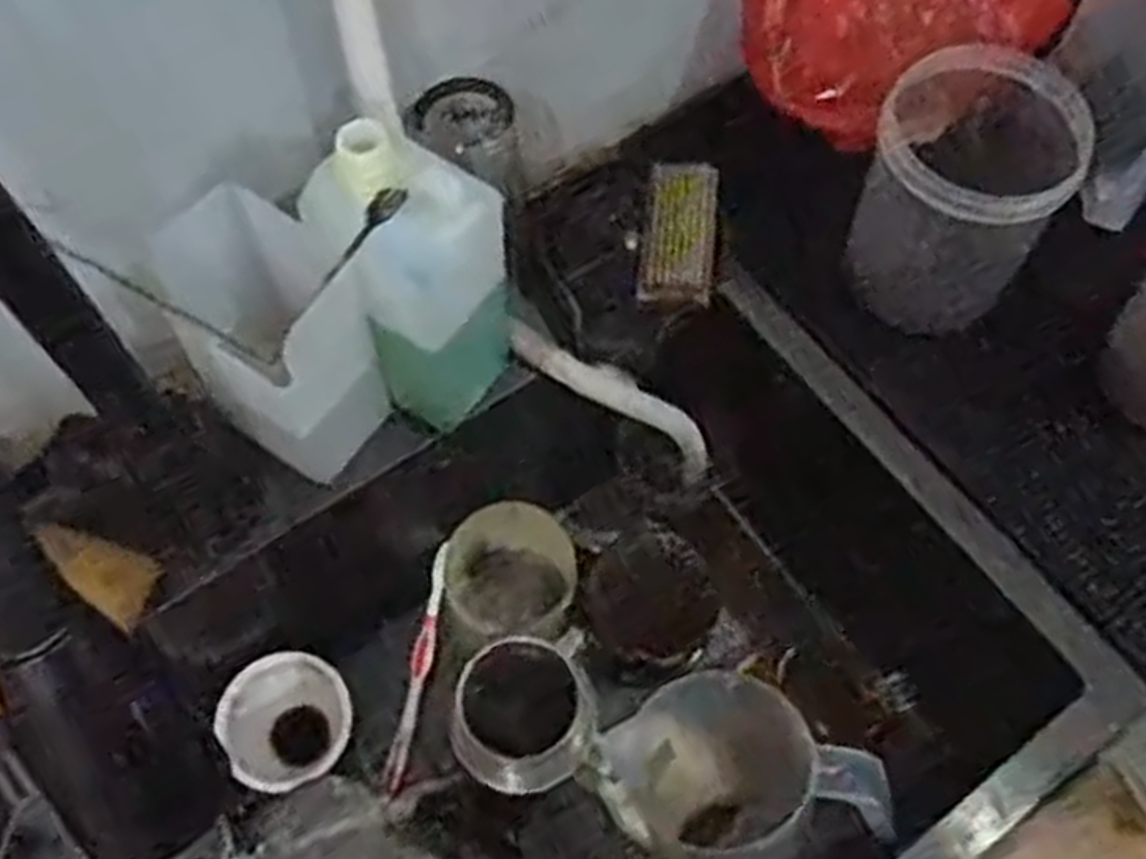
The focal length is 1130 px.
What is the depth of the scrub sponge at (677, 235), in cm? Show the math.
Opposite edges: (682, 163), (674, 307)
Real span parallel to the image plane ≈ 9.2 cm
Span in pixels = √((682 − 674)² + (307 − 163)²) = 144 px
Distance = focal length × real span ÷ span in pixels = 1130 × 9.2 ÷ 144 = 72.2 cm
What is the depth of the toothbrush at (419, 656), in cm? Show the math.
Opposite edges: (449, 543), (391, 799)
Real span parallel to the image plane ≈ 18.3 cm
Span in pixels = √((449 − 391)² + (799 − 543)²) = 262 px
Distance = focal length × real span ÷ span in pixels = 1130 × 18.3 ÷ 262 = 78.9 cm
